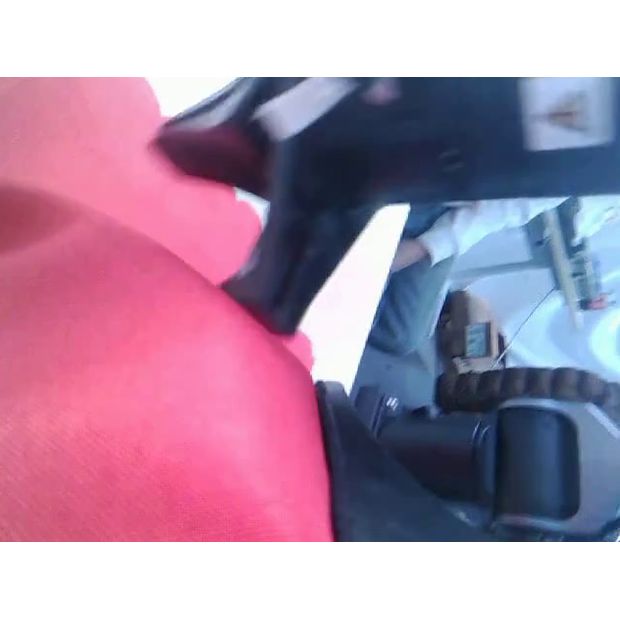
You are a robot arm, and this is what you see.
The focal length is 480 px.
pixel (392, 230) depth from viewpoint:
58.2 cm.
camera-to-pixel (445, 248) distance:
110.9 cm.
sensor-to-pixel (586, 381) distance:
58.4 cm.
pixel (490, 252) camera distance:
114.9 cm.
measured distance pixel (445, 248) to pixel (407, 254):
8.9 cm.
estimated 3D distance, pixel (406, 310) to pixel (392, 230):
54.1 cm.
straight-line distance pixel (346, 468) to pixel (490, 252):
116.2 cm.
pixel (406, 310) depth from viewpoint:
110.0 cm.
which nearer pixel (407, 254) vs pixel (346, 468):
Pixel (346, 468).
